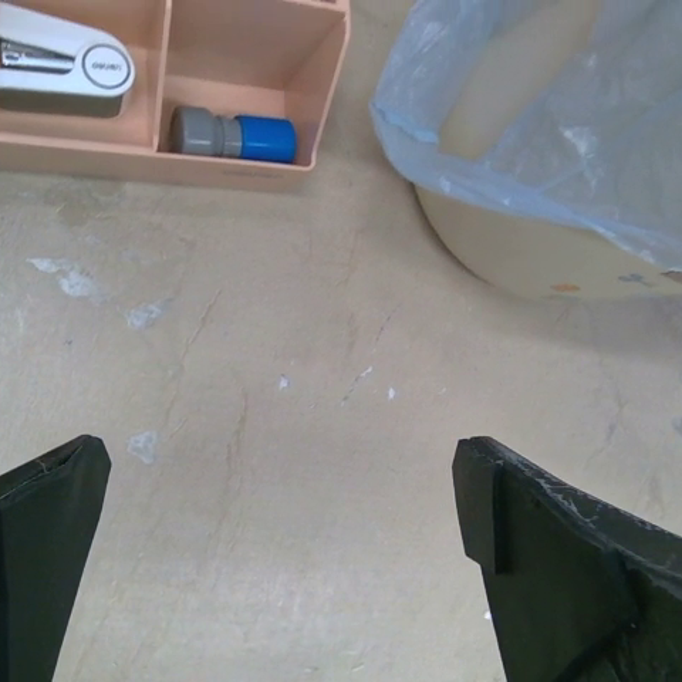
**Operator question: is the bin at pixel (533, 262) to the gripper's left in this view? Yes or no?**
no

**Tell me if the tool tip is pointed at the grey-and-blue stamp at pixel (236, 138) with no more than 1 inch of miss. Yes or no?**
no

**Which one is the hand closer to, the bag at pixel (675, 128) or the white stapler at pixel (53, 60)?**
bag

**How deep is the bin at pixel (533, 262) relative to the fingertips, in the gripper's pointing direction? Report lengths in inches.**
7.1

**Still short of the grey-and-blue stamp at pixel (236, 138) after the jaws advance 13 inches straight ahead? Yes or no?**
no

